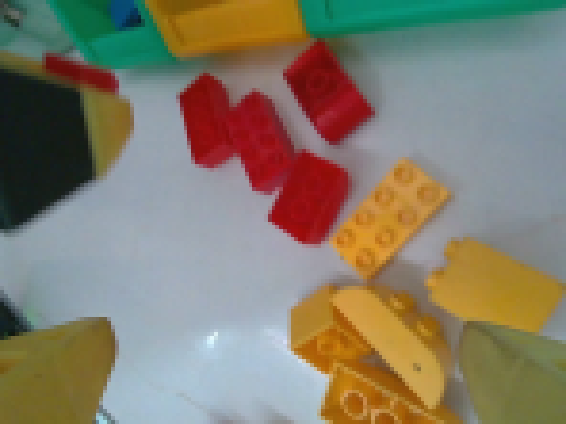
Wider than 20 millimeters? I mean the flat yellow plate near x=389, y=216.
yes
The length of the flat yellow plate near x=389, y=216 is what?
That's around 62 millimeters.
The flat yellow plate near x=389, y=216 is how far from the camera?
About 185 millimeters.
